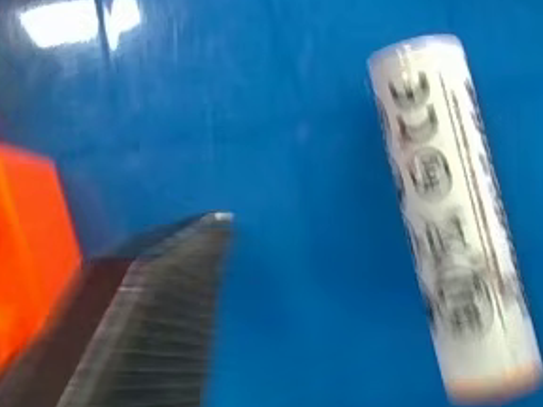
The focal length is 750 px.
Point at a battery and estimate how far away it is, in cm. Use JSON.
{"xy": [451, 221], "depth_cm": 10.9}
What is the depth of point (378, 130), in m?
0.127
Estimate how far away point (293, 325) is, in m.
0.123
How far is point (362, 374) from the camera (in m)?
0.122
